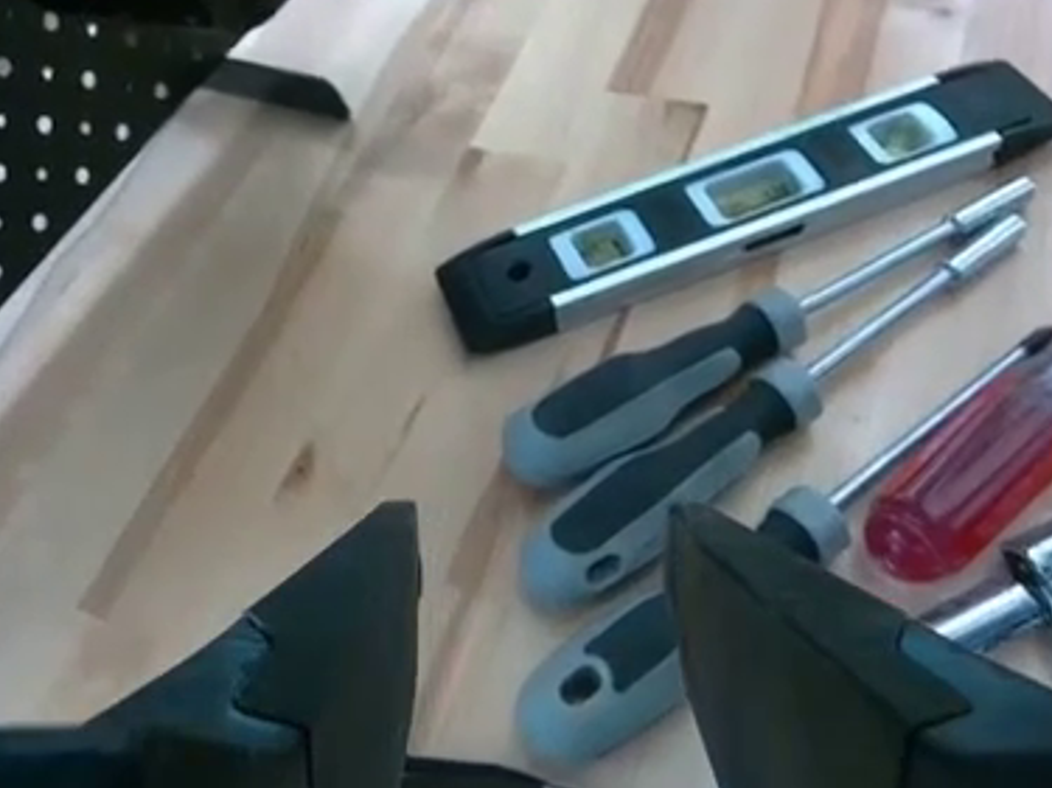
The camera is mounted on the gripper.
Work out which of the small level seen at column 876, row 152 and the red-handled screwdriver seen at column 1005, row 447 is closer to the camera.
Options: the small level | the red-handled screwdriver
the red-handled screwdriver
